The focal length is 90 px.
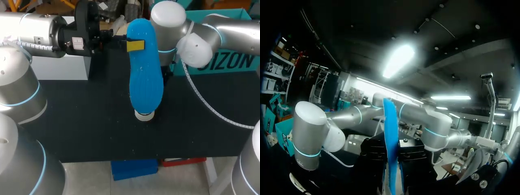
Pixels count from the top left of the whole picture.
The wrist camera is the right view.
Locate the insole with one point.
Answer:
(390, 134)

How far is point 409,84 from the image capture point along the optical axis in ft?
18.202

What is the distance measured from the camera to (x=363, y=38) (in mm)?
2291

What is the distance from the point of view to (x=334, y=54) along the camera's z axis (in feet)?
11.503

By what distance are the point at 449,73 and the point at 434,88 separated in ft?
6.016

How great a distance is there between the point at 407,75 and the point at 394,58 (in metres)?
1.710

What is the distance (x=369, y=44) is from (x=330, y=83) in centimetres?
210.8

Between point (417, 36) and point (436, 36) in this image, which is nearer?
point (436, 36)

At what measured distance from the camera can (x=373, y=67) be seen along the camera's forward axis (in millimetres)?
4700

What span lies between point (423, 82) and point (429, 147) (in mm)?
4518

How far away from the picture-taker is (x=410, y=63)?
3152 mm

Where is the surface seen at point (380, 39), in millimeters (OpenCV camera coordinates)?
(-389, -1991, 2294)

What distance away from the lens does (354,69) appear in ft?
18.202

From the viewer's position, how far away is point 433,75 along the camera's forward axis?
307.3 centimetres

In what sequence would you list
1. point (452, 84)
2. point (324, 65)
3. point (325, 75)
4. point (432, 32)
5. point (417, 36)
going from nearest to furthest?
point (432, 32)
point (417, 36)
point (325, 75)
point (452, 84)
point (324, 65)

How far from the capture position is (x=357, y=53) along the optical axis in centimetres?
350.8

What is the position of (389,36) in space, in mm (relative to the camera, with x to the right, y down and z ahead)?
(-101, -1929, 2092)

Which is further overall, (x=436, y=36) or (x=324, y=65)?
(x=324, y=65)
